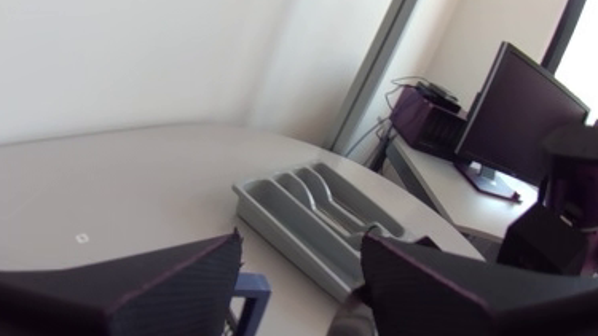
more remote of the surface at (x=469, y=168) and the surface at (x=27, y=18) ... the surface at (x=469, y=168)
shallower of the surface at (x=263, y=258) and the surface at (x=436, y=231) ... the surface at (x=263, y=258)
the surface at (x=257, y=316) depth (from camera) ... 270 millimeters
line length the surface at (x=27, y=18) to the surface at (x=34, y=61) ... 81 millimeters
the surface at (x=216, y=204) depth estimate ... 645 millimeters
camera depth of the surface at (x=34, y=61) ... 485 millimeters
